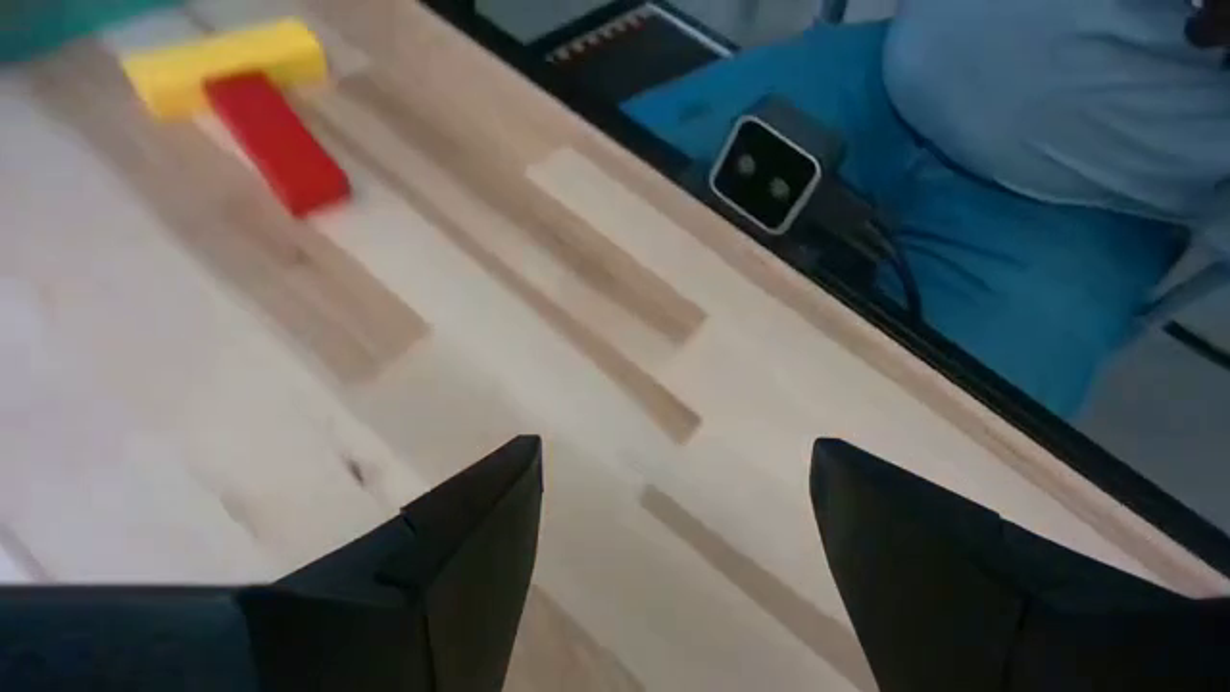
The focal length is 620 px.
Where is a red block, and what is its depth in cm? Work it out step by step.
Location: (310, 183)
Opposite edges: (252, 160), (300, 122)
Span in the image = sqrt((300 - 252)^2 + (160 - 122)^2) = 61 px
True span: about 2.5 cm
Depth = focal length * true span / span in the image = 620 * 2.5 / 61 = 25.4 cm
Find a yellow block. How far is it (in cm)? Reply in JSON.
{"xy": [275, 49], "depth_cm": 27.9}
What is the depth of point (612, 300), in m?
0.264
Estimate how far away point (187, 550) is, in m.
0.181
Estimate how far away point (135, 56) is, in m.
0.259
